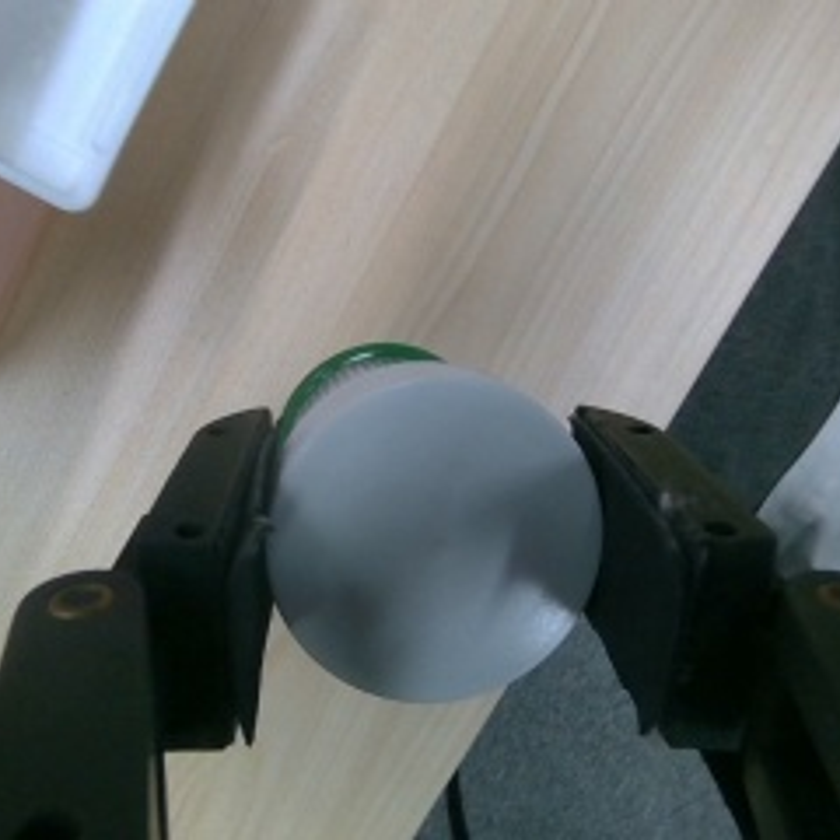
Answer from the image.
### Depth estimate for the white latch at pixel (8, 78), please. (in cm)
I'd estimate 10.2 cm.

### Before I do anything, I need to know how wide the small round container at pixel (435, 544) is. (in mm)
roughly 39 mm

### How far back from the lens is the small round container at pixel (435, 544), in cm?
About 8.8 cm.

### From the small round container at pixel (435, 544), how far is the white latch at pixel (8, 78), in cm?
approx 8.4 cm

